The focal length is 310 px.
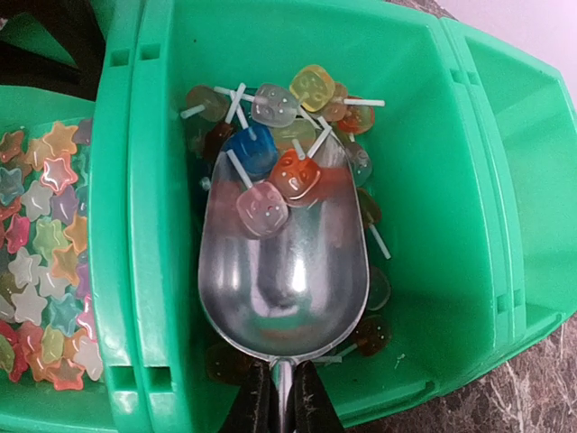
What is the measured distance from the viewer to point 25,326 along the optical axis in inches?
4.40

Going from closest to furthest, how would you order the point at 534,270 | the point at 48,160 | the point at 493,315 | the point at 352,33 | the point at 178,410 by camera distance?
1. the point at 178,410
2. the point at 493,315
3. the point at 352,33
4. the point at 48,160
5. the point at 534,270

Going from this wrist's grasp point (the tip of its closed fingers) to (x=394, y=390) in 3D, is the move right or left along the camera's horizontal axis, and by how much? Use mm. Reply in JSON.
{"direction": "right", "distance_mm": 49}

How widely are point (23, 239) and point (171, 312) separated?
0.384 feet

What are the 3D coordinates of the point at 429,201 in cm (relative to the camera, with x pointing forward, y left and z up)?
(12.1, -6.4, 0.7)

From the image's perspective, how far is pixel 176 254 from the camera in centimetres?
8.2

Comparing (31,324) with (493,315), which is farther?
(31,324)

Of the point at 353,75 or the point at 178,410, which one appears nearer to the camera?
the point at 178,410

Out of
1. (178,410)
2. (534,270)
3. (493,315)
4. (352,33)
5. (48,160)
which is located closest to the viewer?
(178,410)

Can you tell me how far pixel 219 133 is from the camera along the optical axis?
0.454ft

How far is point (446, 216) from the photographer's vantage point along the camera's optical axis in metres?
0.111

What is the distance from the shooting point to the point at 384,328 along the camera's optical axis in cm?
14.5

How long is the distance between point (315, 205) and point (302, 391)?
0.247 feet

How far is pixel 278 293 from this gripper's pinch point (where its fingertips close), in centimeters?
2.9

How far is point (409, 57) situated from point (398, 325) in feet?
0.426

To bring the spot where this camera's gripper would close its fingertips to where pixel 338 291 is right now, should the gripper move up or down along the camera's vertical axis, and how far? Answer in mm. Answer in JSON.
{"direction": "up", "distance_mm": 25}

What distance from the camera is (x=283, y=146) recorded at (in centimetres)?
14.2

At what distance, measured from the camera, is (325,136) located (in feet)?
0.464

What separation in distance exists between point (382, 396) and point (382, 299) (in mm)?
51

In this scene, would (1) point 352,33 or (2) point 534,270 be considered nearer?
(1) point 352,33

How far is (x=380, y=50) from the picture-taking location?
11.7cm

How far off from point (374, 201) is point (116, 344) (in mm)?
139

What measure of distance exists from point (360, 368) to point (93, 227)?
0.127 m

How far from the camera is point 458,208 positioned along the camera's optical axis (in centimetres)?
10.4

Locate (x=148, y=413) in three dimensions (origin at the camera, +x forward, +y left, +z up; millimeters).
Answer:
(63, 34, -50)

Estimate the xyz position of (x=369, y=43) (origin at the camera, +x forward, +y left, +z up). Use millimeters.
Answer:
(113, -38, 73)

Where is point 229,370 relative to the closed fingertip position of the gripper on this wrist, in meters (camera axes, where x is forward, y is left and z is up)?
(0.018, 0.021, -0.009)
